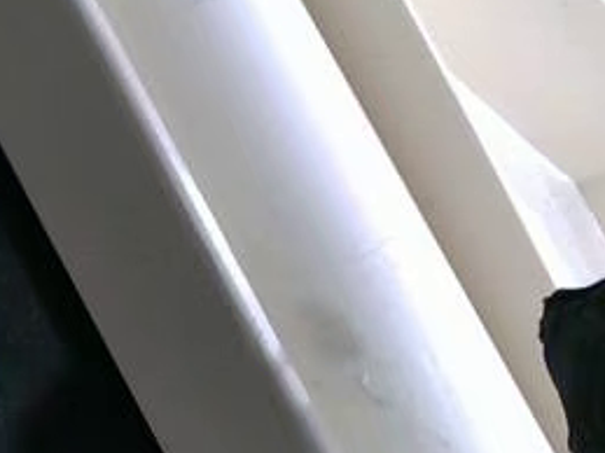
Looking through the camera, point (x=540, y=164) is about 20.8 centimetres away.
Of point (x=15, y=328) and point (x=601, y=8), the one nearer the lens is point (x=15, y=328).
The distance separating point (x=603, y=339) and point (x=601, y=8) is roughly 10.2 centimetres.
